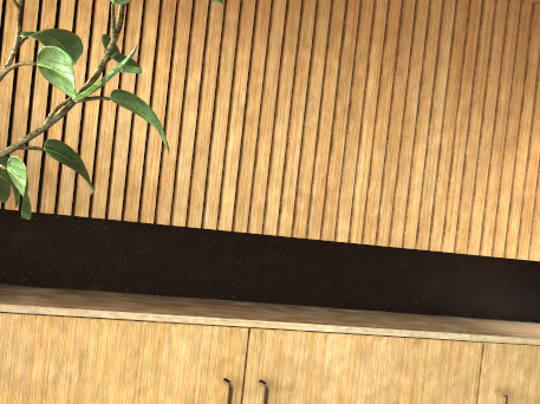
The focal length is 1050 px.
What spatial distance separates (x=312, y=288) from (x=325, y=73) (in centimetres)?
115

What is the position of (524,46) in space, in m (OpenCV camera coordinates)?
(1.41, -0.86, 5.80)

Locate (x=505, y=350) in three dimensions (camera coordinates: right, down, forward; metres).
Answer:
(1.17, 0.73, 5.13)

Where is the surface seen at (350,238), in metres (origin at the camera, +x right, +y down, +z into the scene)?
(0.42, 0.19, 5.50)

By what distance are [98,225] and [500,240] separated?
86.9 inches

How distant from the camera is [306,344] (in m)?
4.77

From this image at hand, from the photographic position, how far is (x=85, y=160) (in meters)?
5.01

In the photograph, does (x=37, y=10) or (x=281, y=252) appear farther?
(x=281, y=252)

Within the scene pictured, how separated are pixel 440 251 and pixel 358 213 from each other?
0.53 meters

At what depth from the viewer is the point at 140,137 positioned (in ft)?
16.7

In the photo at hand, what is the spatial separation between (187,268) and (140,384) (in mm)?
1005

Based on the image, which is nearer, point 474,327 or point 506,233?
point 474,327

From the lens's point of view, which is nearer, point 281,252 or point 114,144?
point 114,144

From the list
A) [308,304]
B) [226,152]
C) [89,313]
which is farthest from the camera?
[308,304]

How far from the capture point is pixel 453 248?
5.70 meters

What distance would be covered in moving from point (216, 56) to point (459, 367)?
194 cm

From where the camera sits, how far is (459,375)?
5.05 meters

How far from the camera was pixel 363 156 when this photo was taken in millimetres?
5496

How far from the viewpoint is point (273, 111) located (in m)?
5.32

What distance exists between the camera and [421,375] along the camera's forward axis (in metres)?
4.98

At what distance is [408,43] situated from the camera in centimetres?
556

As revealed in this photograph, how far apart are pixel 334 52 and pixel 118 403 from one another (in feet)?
6.97

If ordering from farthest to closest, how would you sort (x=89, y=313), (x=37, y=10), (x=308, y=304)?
(x=308, y=304) → (x=37, y=10) → (x=89, y=313)
